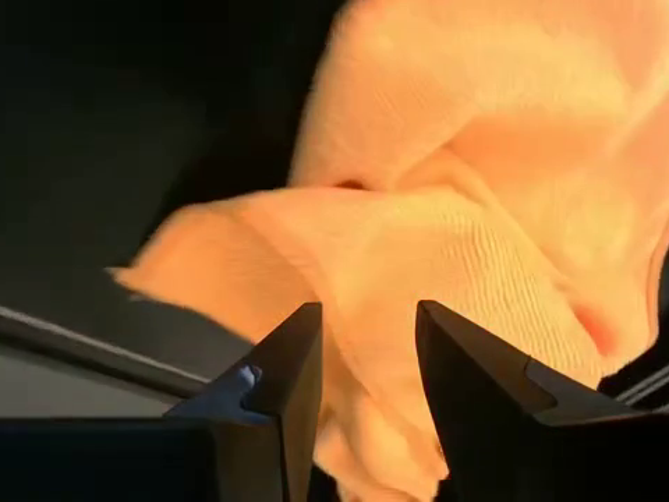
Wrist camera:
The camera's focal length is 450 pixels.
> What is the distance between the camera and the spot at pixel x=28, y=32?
111 millimeters from the camera.
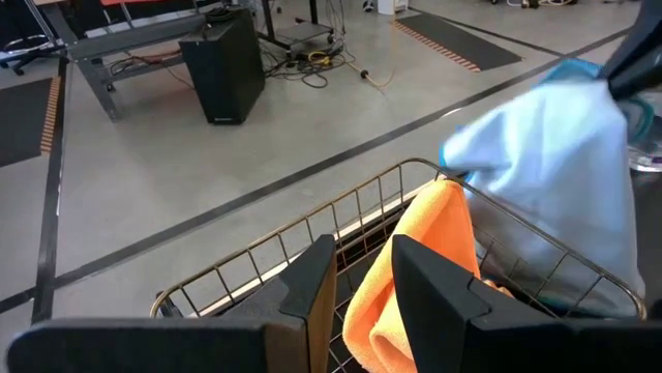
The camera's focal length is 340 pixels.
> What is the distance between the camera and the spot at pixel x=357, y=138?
2043 millimeters from the camera.
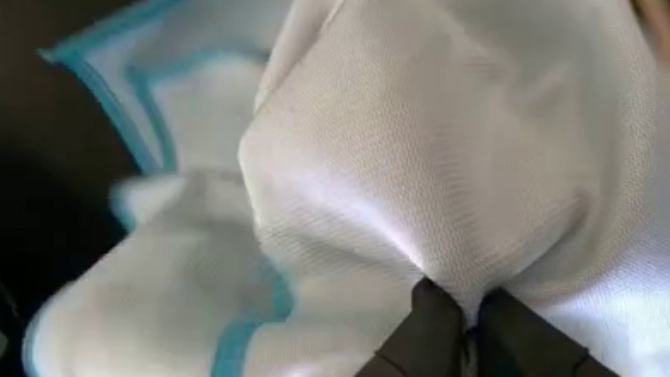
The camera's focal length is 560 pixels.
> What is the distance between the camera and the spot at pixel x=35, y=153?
242 millimeters from the camera.
